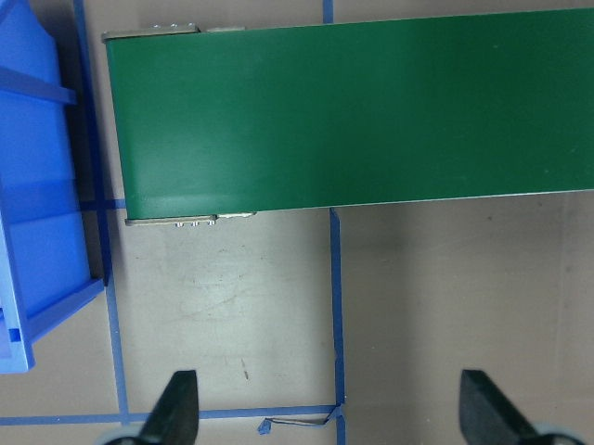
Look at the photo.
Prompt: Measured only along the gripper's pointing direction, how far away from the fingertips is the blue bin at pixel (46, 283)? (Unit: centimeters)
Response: Approx. 20.6 cm.

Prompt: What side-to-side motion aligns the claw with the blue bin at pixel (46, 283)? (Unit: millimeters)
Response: For the blue bin at pixel (46, 283): 231 mm left.

